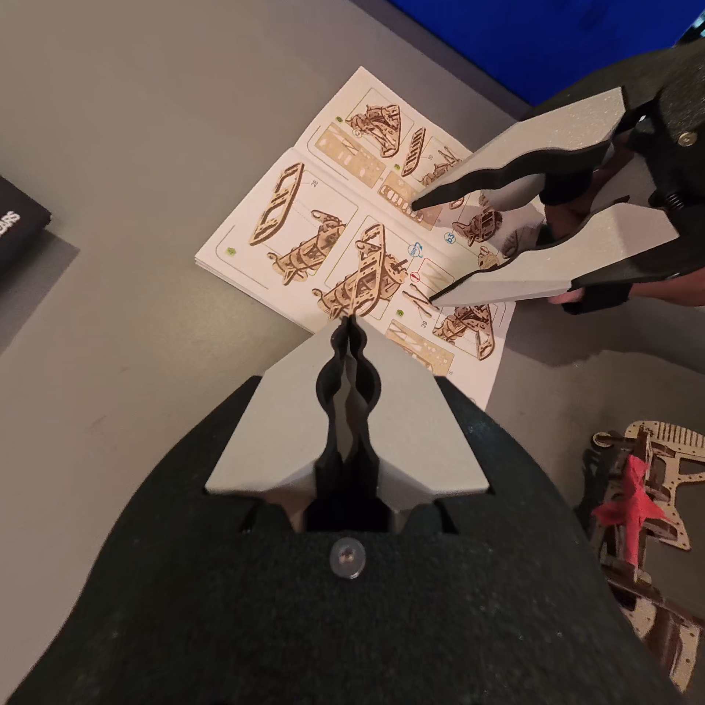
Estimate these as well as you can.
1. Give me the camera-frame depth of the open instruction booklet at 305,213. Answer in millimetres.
The camera is 162 mm from the open instruction booklet at 305,213.
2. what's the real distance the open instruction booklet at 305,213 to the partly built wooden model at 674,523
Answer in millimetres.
Just about 238 mm.
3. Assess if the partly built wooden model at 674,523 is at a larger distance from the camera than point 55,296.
yes
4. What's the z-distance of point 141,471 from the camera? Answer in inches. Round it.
Its depth is about 4 in.
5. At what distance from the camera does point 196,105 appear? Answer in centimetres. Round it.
It's roughly 16 cm from the lens.
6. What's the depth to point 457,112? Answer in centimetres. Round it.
22 cm, roughly.
